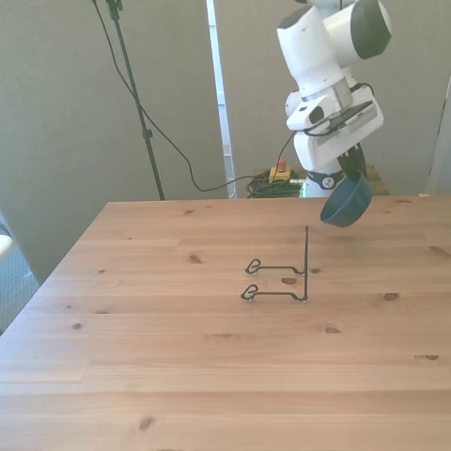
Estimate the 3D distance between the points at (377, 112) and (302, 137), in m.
0.177
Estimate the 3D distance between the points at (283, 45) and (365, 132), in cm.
22.2
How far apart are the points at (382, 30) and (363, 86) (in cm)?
10.5
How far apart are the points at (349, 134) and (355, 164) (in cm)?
6.2
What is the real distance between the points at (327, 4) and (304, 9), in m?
0.257
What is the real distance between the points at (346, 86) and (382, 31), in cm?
11.1
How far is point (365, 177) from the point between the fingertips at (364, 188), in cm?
2.7
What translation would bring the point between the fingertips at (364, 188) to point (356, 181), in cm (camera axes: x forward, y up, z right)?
-1.6, 1.2, -1.9
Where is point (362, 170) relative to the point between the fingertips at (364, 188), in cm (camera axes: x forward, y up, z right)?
-2.4, 3.3, -1.0
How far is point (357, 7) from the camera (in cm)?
63.5
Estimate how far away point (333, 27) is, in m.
0.656
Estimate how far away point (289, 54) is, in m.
0.622
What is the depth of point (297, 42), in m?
0.605
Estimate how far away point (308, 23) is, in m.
0.595
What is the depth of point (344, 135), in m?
0.691
